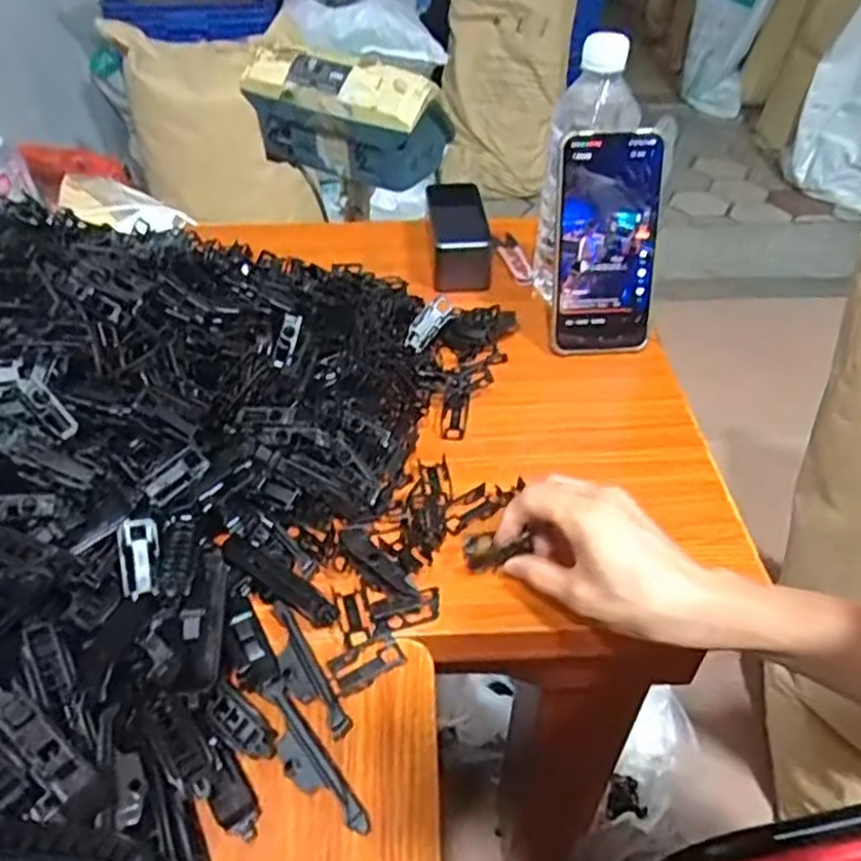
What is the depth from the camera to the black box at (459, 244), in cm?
66.3
